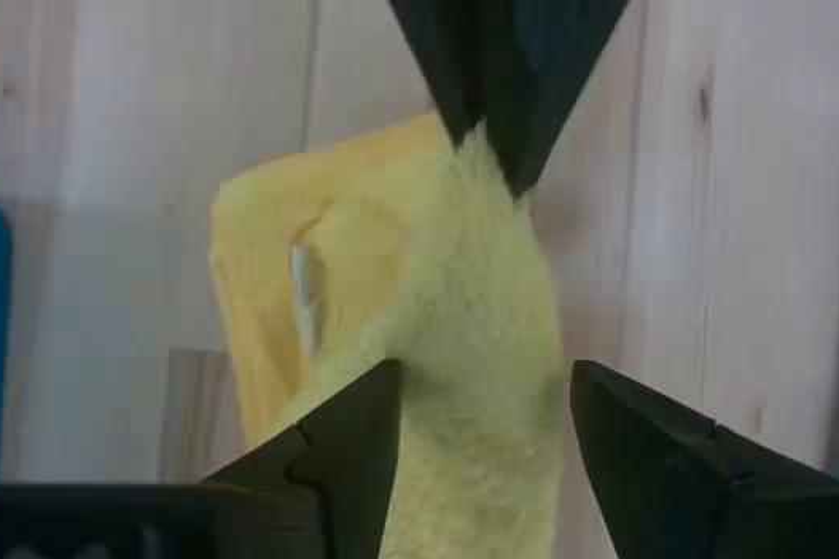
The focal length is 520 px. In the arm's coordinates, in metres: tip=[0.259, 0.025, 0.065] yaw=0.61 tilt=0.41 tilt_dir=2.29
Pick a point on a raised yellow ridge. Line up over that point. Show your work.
Raised yellow ridge: pixel (475, 303)
Where the gripper would land: (487, 377)
Gap right in the image ≈ -0.003 m
Gap up in the image ≈ 0.015 m
Image right, in the arm's axes = (cos(yaw), sin(yaw)) = (cos(0.61), sin(0.61)) = (0.820, 0.573)
Image up, in the arm's axes = (-sin(yaw), cos(yaw)) = (-0.573, 0.820)
Move = gap right · image right + gap up · image up = -0.003 · (0.820, 0.573) + 0.015 · (-0.573, 0.820) = (-0.011, 0.011) m
Target = tip + move = (0.259, 0.025) + (-0.011, 0.011) = (0.248, 0.036) m
Distance to move = √((-0.011)² + 0.011²) = 0.016 m
Lined up before the move (within 0.02 m)? 0.016 < 0.02, so yes
